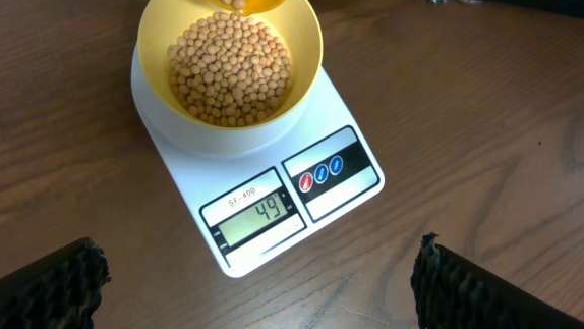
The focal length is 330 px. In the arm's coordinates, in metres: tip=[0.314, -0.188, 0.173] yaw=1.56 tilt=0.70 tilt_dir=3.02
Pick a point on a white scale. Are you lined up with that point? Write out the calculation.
White scale: at (342, 166)
Going straight down, the gripper lands at: (239, 240)
Error right in the picture ≈ 0.081 m
Error up in the picture ≈ 0.059 m
Picture right, in the arm's axes = (cos(yaw), sin(yaw)) = (cos(1.56), sin(1.56)) = (0.011, 1.000)
Picture up, in the arm's axes = (-sin(yaw), cos(yaw)) = (-1.000, 0.011)
Move = error right · picture right + error up · picture up = 0.081 · (0.011, 1.000) + 0.059 · (-1.000, 0.011) = (-0.058, 0.082) m
New position = tip + move = (0.314, -0.188) + (-0.058, 0.082) = (0.256, -0.106) m
Distance to move = √((-0.058)² + 0.082²) = 0.100 m
Lined up (within 0.02 m)? 0.100 ≥ 0.02, so no
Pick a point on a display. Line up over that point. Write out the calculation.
Display: at (259, 210)
Going straight down, the gripper lands at: (239, 240)
Error right in the picture ≈ 0.015 m
Error up in the picture ≈ 0.023 m
Picture right, in the arm's axes = (cos(yaw), sin(yaw)) = (cos(1.56), sin(1.56)) = (0.011, 1.000)
Picture up, in the arm's axes = (-sin(yaw), cos(yaw)) = (-1.000, 0.011)
Move = error right · picture right + error up · picture up = 0.015 · (0.011, 1.000) + 0.023 · (-1.000, 0.011) = (-0.023, 0.015) m
New position = tip + move = (0.314, -0.188) + (-0.023, 0.015) = (0.291, -0.173) m
Distance to move = √((-0.023)² + 0.015²) = 0.027 m
Lined up before the move (within 0.02 m)? 0.027 ≥ 0.02, so no
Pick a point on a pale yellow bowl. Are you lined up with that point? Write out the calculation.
Pale yellow bowl: at (154, 23)
Going straight down, the gripper lands at: (239, 240)
Error right in the picture ≈ -0.062 m
Error up in the picture ≈ 0.138 m
Picture right, in the arm's axes = (cos(yaw), sin(yaw)) = (cos(1.56), sin(1.56)) = (0.011, 1.000)
Picture up, in the arm's axes = (-sin(yaw), cos(yaw)) = (-1.000, 0.011)
Move = error right · picture right + error up · picture up = -0.062 · (0.011, 1.000) + 0.138 · (-1.000, 0.011) = (-0.139, -0.060) m
New position = tip + move = (0.314, -0.188) + (-0.139, -0.060) = (0.175, -0.248) m
Distance to move = √((-0.139)² + (-0.060)²) = 0.151 m
Lined up (within 0.02 m)? 0.151 ≥ 0.02, so no
